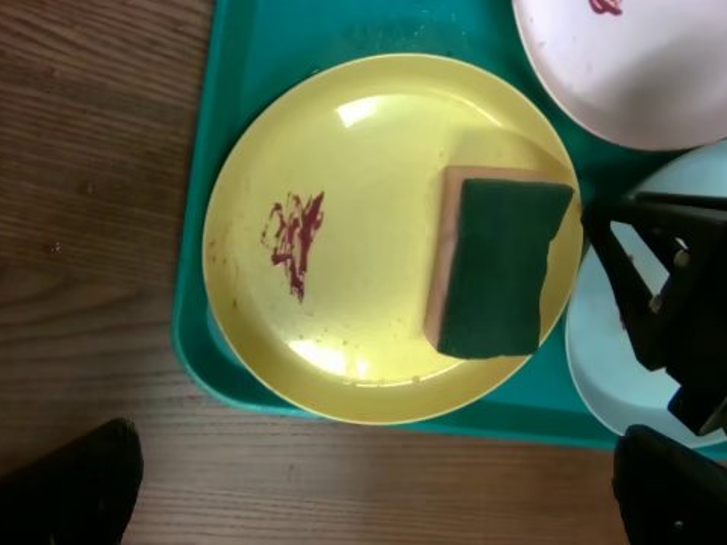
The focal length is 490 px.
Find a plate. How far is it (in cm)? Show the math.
Location: (321, 218)
Edge pixels: (392, 55), (392, 423)
Size in pixels = 423 − 55 = 368 px
Real size ≈ 18.6 cm
Depth = focal length × real size / size in pixels = 490 × 18.6 / 368 = 24.8 cm
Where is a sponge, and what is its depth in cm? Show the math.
Location: (503, 206)
Edge pixels: (437, 256), (546, 271)
Size in pixels = √((546 − 437)² + (271 − 256)²) = 110 px
Real size ≈ 5.4 cm
Depth = focal length × real size / size in pixels = 490 × 5.4 / 110 = 24.1 cm
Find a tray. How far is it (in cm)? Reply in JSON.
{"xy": [280, 38], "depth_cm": 21.6}
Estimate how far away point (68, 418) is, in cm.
25.8
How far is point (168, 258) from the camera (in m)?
0.240
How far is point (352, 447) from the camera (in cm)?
29.7
